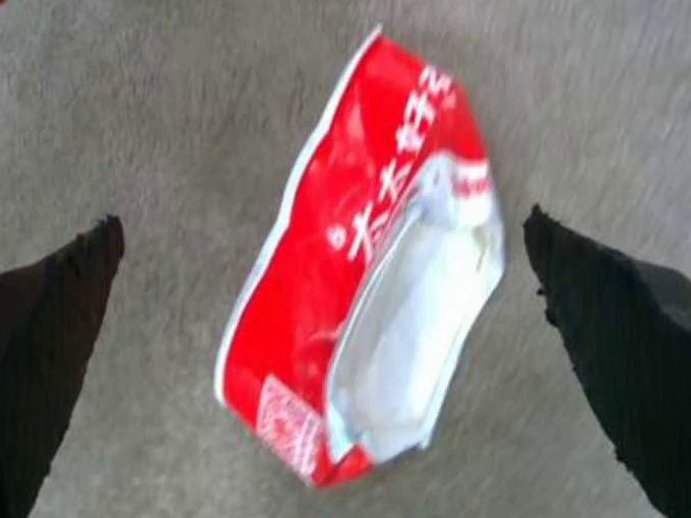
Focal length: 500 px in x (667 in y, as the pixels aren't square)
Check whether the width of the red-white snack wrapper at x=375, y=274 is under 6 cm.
no

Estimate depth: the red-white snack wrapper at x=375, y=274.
7.0 in

